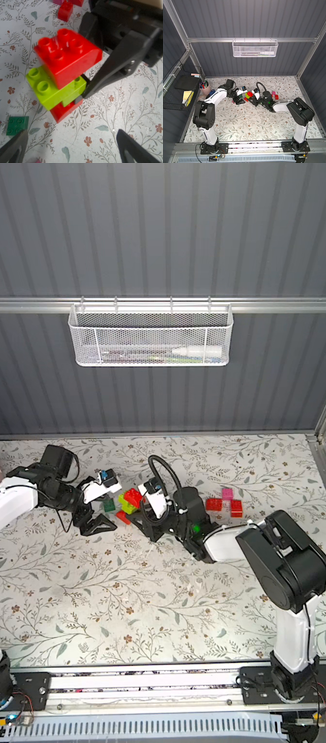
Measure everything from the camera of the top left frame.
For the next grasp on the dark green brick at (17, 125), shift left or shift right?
Left
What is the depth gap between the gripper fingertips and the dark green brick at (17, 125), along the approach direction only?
Around 5.9 cm
